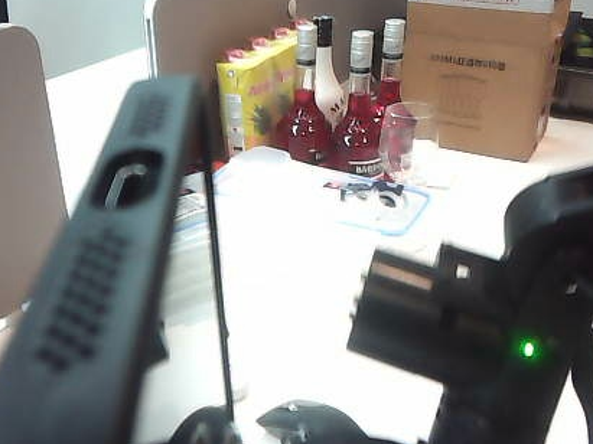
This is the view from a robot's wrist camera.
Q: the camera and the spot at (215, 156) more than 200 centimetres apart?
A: No
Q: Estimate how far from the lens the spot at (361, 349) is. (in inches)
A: The spot at (361, 349) sits about 13.7 inches away.
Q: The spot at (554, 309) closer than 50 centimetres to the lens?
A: Yes
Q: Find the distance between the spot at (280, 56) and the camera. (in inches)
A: About 41.0 inches from the camera.
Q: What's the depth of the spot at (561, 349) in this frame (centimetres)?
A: It's 32.5 centimetres away.
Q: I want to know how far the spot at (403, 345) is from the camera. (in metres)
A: 0.340 metres or so.
